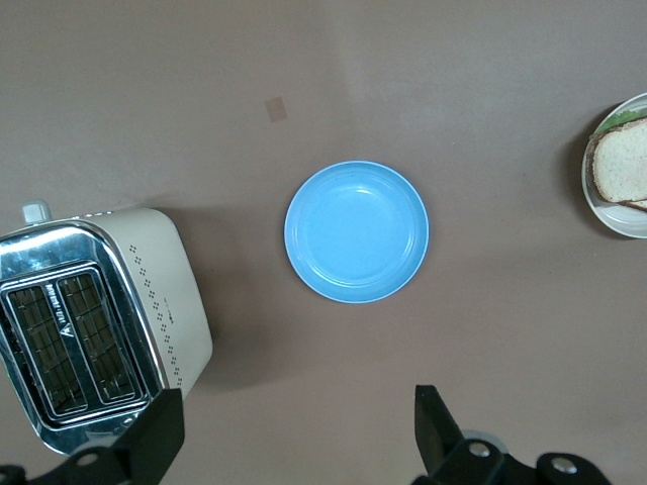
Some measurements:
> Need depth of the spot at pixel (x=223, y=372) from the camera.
about 60.0 centimeters
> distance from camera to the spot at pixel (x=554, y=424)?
about 62.0 centimeters
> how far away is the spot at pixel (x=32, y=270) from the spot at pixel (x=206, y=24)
about 36.9 centimeters
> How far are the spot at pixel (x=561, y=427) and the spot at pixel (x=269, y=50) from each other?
about 72.1 centimeters
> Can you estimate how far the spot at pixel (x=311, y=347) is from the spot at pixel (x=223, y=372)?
about 14.2 centimeters
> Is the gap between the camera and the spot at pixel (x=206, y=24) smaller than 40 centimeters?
no
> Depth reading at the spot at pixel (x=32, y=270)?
about 38.1 centimeters
